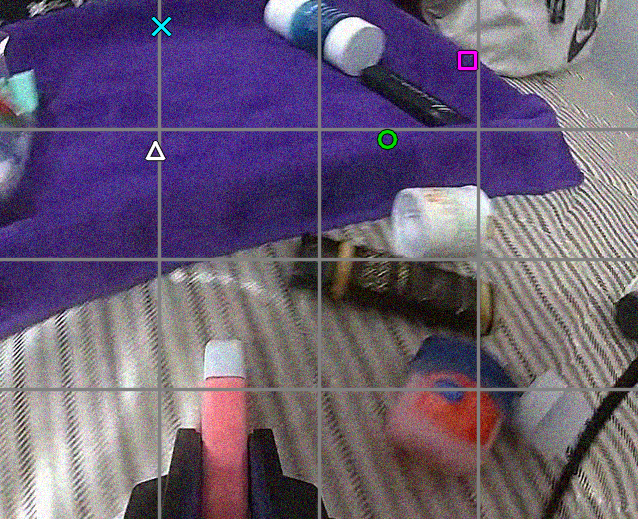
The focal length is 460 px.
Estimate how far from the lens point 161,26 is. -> 26.8 centimetres
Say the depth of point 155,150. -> 19.6 centimetres
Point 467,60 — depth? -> 25.8 centimetres
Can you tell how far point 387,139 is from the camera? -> 17.1 centimetres
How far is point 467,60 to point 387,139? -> 13.6 centimetres
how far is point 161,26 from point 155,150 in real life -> 13.2 centimetres
